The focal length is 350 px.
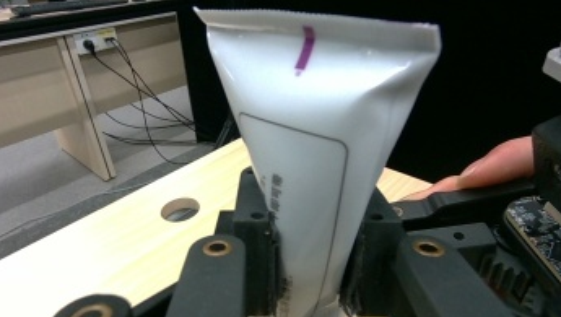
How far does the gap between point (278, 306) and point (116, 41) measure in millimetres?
1626

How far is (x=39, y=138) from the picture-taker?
2108mm

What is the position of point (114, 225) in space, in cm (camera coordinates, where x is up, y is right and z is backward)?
(-8.2, -20.4, -42.5)

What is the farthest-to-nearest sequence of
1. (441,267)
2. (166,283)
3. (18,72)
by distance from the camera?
(18,72)
(166,283)
(441,267)

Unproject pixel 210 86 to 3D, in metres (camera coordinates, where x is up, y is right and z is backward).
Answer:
(0.297, -0.292, -1.468)

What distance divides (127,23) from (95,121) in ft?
1.464

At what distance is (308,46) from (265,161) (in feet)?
0.080

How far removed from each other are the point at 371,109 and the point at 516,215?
89mm

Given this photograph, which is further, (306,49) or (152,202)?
(152,202)

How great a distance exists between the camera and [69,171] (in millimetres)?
1779

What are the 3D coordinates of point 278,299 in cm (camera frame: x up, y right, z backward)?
(-3.4, 0.0, -8.3)

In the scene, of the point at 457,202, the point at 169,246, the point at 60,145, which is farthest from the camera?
the point at 60,145

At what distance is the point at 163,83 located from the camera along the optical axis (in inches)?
67.41

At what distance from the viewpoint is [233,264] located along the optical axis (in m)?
0.065

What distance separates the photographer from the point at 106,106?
155.3cm

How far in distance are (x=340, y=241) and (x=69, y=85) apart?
1632 mm

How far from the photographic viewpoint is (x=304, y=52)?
0.069 m

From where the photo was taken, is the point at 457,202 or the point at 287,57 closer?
the point at 287,57

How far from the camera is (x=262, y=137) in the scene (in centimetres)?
7.3

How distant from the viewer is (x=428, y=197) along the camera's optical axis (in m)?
0.146

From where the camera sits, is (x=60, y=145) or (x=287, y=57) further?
(x=60, y=145)

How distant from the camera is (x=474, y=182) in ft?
0.442

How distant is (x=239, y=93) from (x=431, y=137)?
1079mm
